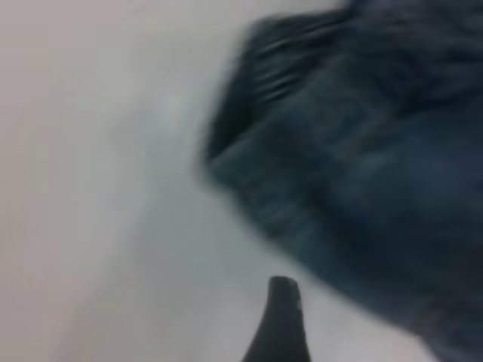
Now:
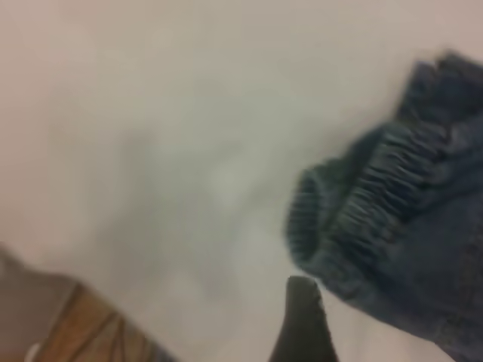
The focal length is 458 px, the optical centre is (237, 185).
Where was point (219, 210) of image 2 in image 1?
[179, 319]
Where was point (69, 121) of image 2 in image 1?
out of view
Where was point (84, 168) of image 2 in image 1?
[23, 298]
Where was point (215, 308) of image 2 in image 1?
out of view
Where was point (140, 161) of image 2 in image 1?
[76, 275]
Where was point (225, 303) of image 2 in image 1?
out of view
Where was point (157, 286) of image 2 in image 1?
out of view
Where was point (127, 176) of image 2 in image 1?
[69, 297]
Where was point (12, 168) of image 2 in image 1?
out of view
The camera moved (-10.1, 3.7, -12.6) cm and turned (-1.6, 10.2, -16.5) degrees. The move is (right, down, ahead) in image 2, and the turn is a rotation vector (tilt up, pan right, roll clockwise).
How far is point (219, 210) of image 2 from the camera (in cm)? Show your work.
Match in image 1: (179, 319)
Lens distortion: small
Corrected for the turn = (179, 319) rotated by (1.6, -10.2, 16.5) degrees = (59, 277)
Disparity in x = 59 - 219 = -160 px
Pixels from centre = 59 - 237 = -178 px
Depth = (focal length × move right - pixels from centre × move ahead) / disparity = (458 × (-10.1) - (-178) × (-12.6)) / (-160) = (-4625.8 - 2242.8) / (-160) = -6868.6 / (-160) = 42.9 cm
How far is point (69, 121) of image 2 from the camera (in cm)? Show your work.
Match in image 1: out of view, so can't triangulate
Depth by eye ≈ 46.9 cm
